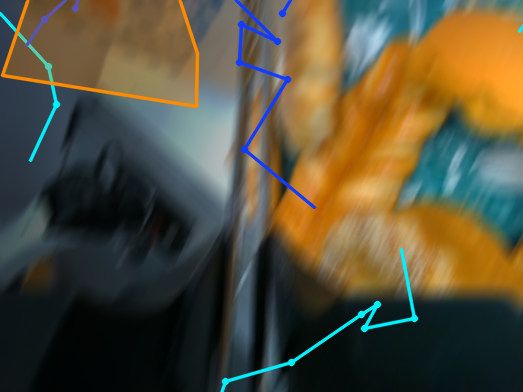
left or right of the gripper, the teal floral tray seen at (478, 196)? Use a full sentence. With respect to the fingers, the teal floral tray seen at (478, 196) is located on the right.
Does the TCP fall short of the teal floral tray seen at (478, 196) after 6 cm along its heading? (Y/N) Y
